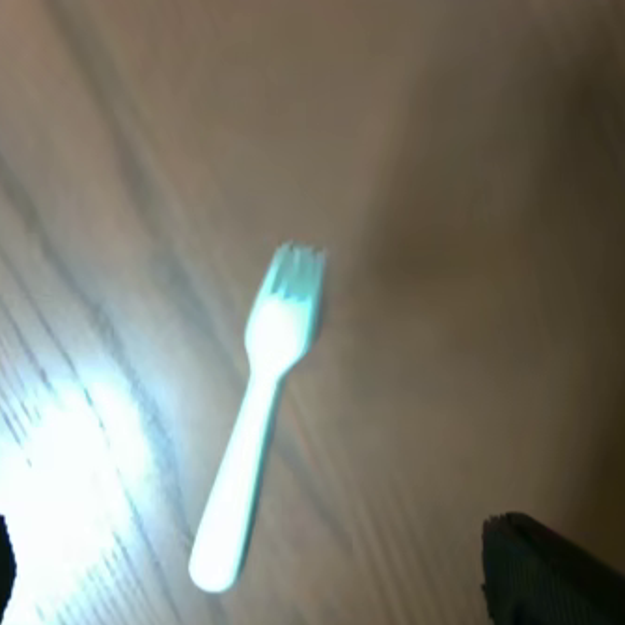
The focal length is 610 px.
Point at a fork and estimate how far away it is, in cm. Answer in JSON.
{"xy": [284, 314], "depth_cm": 26.7}
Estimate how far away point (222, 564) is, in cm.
28.0
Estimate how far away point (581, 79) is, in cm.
26.1
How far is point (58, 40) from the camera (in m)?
0.275
